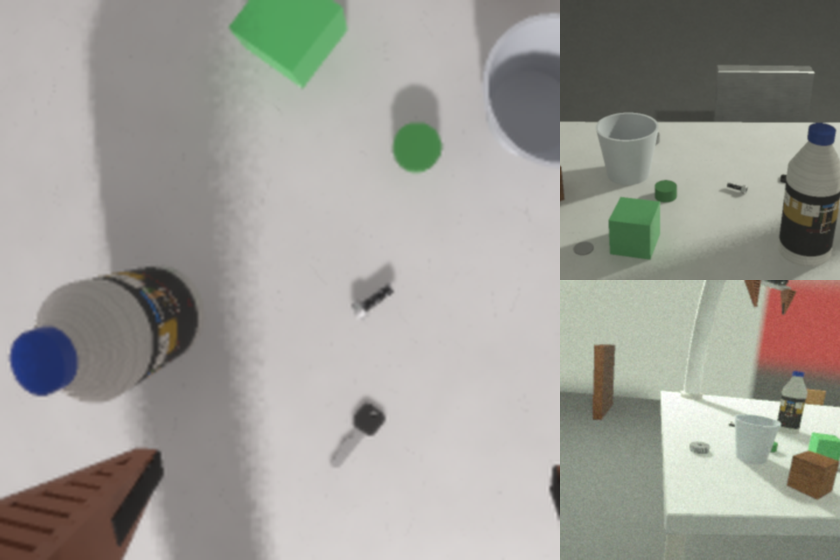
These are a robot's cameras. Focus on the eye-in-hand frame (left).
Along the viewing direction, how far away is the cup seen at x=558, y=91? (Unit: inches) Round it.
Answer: 15 inches
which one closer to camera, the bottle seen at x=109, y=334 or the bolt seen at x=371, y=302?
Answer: the bottle
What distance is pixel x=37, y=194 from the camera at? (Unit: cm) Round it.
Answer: 45 centimeters
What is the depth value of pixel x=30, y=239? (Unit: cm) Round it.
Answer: 45 centimeters
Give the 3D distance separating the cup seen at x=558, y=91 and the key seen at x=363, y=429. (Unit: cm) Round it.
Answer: 26 centimeters
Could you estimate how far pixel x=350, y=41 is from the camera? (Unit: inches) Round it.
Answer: 16 inches
